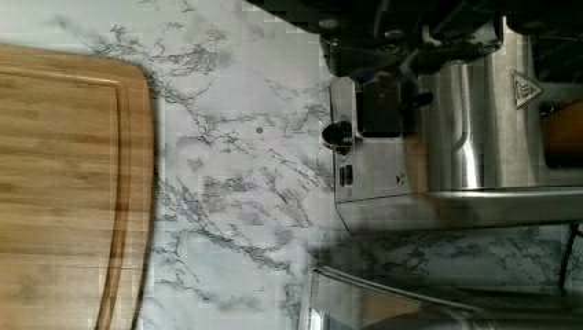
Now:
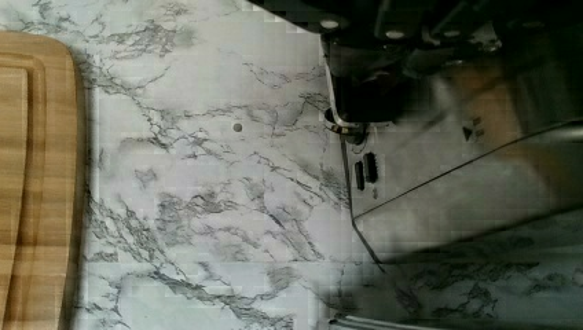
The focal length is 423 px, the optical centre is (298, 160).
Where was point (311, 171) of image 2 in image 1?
[309, 164]
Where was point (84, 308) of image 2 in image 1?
[155, 251]
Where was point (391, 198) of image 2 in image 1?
[358, 198]
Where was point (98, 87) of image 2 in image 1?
[161, 97]
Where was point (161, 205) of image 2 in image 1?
[206, 185]
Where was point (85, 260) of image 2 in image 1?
[155, 220]
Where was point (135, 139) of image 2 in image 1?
[188, 137]
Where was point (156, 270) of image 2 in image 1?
[202, 228]
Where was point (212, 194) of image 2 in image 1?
[240, 178]
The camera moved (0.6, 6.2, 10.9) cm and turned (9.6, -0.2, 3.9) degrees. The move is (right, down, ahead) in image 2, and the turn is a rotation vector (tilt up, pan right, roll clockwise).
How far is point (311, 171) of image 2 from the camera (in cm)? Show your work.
Same point in image 1: (309, 164)
Lens distortion: small
With the camera's turn undone = (309, 164) rotated by (-9.6, 0.2, -3.9) degrees = (313, 235)
Shift in y = 235 - 171 = 64 px
Pixels from centre = 235 - 160 = 75 px
Depth = (focal length · move down - pixels from centre · move ahead) / shift = (423 · 6.2 - 75 · 10.9) / 64 = (2622.6 - 817.5) / 64 = 1805.1 / 64 = 28.2 cm
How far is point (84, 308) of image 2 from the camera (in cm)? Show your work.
Same point in image 1: (155, 251)
Lens distortion: small
With the camera's turn undone = (155, 251) rotated by (-9.6, 0.2, -3.9) degrees = (158, 339)
Shift in x = 158 - 84 = 74 px
Pixels from centre = 158 - 298 = -140 px
Depth = (focal length · move right - pixels from centre · move ahead) / shift = (423 · 0.6 - (-140) · 10.9) / 74 = (253.8 - (-1526)) / 74 = 1779.8 / 74 = 24.1 cm
